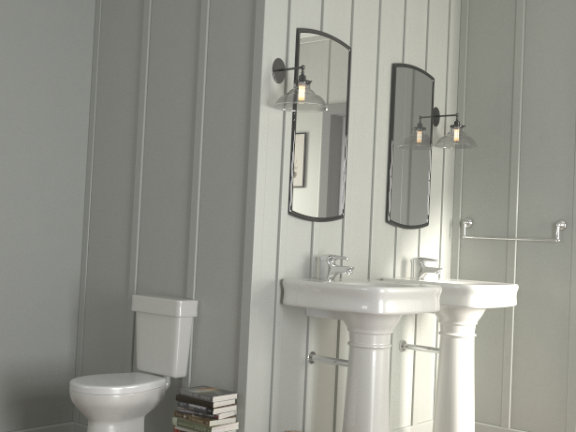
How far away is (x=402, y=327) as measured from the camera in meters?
4.46

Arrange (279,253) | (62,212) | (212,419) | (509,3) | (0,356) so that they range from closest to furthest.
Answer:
(212,419)
(279,253)
(0,356)
(62,212)
(509,3)

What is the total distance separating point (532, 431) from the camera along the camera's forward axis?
14.9 feet

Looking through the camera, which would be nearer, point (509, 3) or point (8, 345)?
point (8, 345)

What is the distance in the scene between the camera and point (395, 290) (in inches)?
132

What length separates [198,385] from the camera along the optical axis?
3.68 metres

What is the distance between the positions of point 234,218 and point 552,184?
6.30 feet

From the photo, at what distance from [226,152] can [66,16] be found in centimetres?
122

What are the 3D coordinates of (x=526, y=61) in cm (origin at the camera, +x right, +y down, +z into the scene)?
(134, -87, 466)

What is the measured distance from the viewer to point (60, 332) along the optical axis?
4157mm

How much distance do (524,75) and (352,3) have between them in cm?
121

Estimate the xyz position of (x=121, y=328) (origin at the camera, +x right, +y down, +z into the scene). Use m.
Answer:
(-0.81, 0.55, 4.03)

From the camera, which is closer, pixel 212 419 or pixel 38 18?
pixel 212 419

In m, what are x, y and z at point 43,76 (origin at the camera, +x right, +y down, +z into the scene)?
(-1.20, -0.69, 4.05)

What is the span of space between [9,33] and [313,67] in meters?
1.45

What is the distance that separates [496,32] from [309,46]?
1.53 m

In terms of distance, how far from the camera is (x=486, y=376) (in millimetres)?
4711

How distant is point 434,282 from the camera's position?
4.05m

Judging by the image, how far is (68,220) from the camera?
418 cm

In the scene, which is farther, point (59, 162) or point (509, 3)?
point (509, 3)

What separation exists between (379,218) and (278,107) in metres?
0.98

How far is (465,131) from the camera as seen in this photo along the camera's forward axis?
487 cm

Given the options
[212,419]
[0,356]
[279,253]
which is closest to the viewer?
[212,419]
